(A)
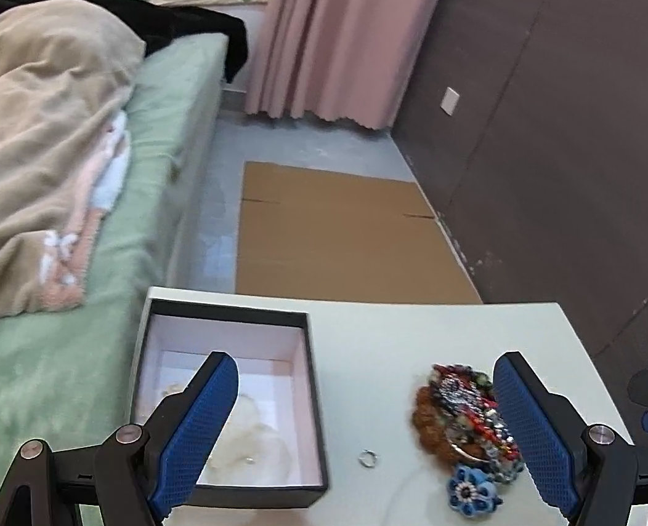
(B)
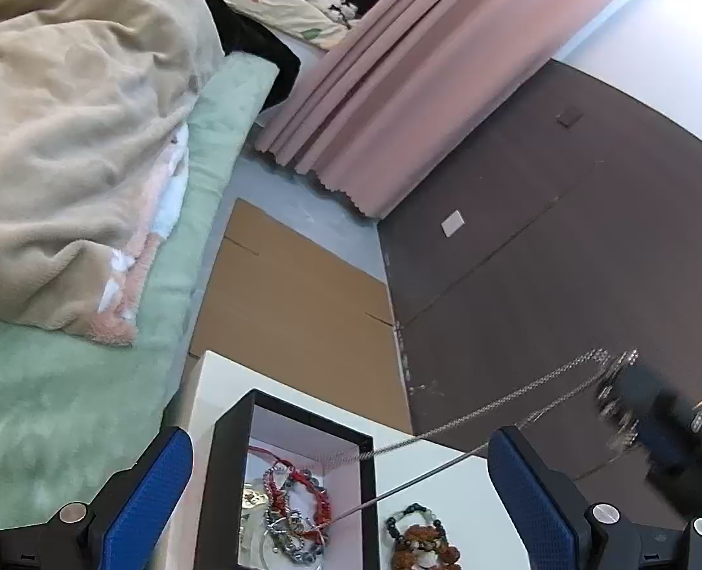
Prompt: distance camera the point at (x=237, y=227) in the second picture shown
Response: It's 119.6 cm away.

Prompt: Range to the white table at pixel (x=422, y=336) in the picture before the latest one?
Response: I'd estimate 32.4 cm.

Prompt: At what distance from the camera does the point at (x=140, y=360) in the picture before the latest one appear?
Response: It's roughly 19.1 cm from the lens.

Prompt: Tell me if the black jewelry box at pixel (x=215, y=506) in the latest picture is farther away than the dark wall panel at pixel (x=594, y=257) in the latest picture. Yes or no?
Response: No.

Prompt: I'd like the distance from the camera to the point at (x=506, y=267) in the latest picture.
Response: Maybe 114.3 cm.

